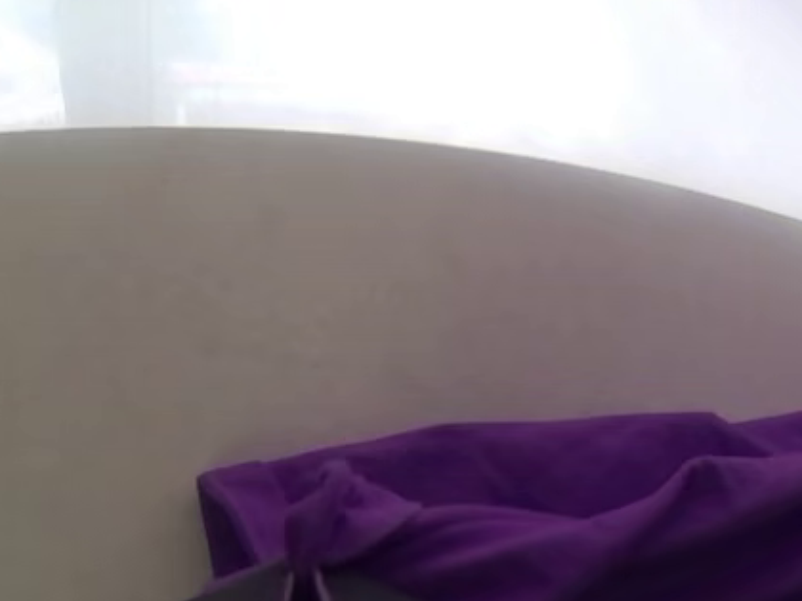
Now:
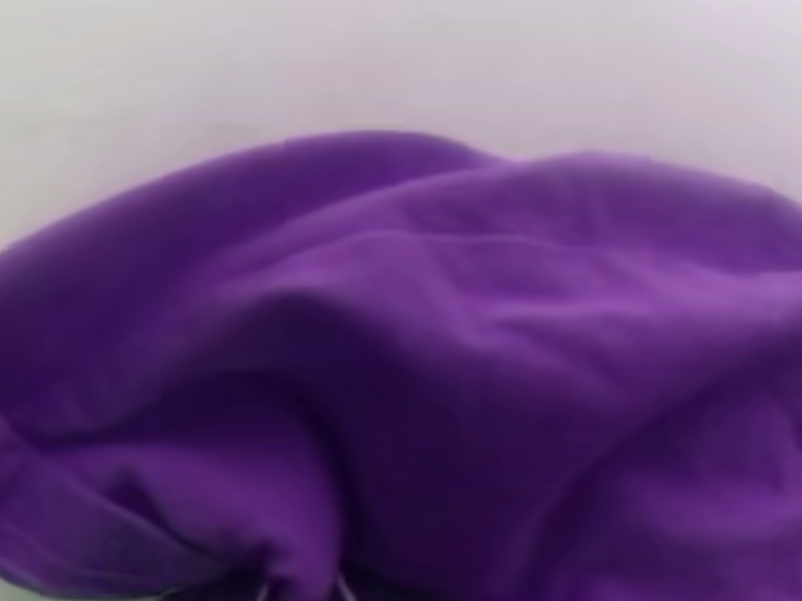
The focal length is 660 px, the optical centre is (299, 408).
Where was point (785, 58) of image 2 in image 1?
[726, 298]
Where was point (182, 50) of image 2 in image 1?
[371, 319]
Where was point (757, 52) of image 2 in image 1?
[705, 299]
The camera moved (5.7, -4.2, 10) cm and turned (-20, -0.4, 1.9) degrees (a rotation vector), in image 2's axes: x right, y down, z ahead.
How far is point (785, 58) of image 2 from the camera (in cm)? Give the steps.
Same point in image 1: (726, 298)
Lens distortion: too large to triangulate
Depth ~ 17.2 cm
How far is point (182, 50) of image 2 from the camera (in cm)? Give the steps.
Same point in image 1: (371, 319)
Lens distortion: too large to triangulate
Depth ~ 14.1 cm
